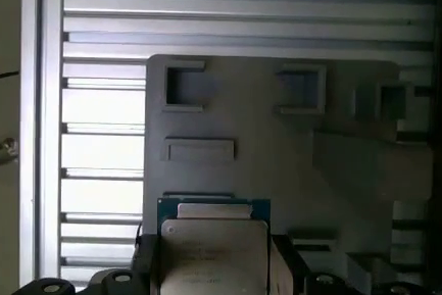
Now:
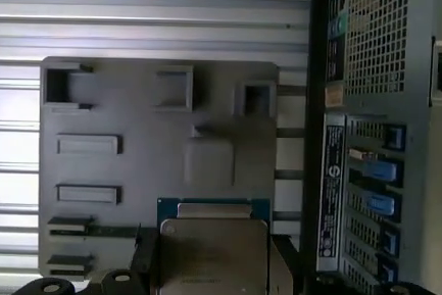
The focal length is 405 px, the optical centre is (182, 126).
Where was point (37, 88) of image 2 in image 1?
[142, 88]
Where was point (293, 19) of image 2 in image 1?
[415, 16]
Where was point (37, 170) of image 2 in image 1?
[141, 177]
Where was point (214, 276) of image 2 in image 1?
moved
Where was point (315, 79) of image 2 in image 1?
out of view
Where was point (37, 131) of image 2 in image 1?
[141, 134]
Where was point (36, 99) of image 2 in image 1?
[140, 100]
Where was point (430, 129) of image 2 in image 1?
out of view
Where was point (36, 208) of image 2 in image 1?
[139, 218]
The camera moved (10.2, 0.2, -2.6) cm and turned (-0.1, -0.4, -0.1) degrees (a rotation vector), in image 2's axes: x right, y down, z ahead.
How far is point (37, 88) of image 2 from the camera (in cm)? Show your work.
Match in image 1: (142, 88)
Lens distortion: small
Without the rotation = (142, 88) rotated by (0.1, 0.4, 0.1) degrees = (145, 87)
Disparity in x = 145 - 37 = 108 px
Pixels from centre = 145 - 182 = -37 px
Depth = (focal length * move right - pixels from centre * move ahead) / disparity = (405 * 10.2 - (-37) * (-2.6)) / 108 = (4131 - 96.2) / 108 = 4034.8 / 108 = 37.4 cm
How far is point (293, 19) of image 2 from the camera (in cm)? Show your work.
Match in image 1: (415, 16)
Lens distortion: small
Without the rotation = (415, 16) rotated by (0.1, 0.4, 0.1) degrees = (419, 15)
Disparity in x = 419 - 293 = 126 px
Pixels from centre = 419 - 182 = 237 px
Depth = (focal length * move right - pixels from centre * move ahead) / disparity = (405 * 10.2 - 237 * (-2.6)) / 126 = (4131 - (-616.2)) / 126 = 4747.2 / 126 = 37.7 cm
